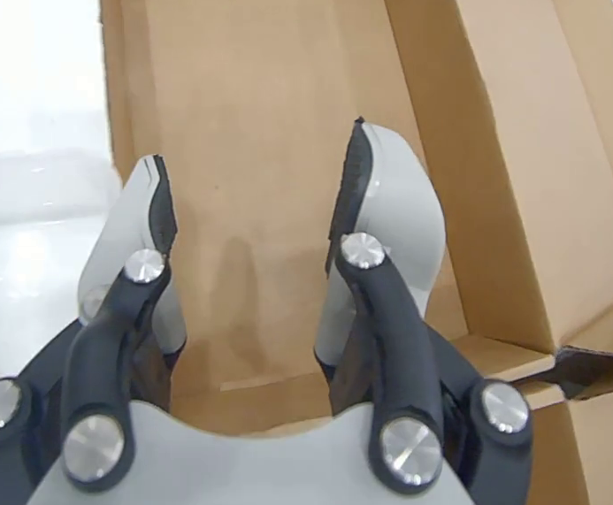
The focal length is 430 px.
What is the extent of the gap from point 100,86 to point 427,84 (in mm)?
226

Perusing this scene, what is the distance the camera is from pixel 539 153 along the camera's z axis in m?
0.270

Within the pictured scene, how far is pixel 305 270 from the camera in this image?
28.1 centimetres

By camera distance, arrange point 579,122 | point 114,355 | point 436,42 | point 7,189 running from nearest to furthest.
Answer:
point 114,355
point 7,189
point 436,42
point 579,122

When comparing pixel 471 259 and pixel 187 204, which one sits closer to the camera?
pixel 187 204

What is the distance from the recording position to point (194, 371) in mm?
261

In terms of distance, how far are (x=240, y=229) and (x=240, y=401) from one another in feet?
0.320

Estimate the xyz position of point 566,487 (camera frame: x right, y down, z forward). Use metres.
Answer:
(0.139, 0.126, 0.256)

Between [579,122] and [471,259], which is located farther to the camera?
[579,122]

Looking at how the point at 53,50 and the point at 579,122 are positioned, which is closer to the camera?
the point at 53,50

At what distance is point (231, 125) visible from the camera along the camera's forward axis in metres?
0.272

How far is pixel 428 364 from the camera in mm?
77

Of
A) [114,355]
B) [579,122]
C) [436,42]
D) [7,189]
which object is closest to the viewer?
[114,355]

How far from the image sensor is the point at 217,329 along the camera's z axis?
10.45 inches

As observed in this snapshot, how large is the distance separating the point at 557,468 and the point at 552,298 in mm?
92

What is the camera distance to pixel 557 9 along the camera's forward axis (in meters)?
0.373

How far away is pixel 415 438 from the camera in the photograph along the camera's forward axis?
66 mm

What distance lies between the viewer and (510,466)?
7.3 cm

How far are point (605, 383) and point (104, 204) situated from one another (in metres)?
0.297

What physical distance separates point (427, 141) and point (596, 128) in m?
0.189

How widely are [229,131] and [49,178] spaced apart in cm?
11.6

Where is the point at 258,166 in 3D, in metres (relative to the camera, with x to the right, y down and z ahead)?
(-0.033, -0.056, 0.276)

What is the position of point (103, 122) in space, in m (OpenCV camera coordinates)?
(-0.133, -0.082, 0.255)
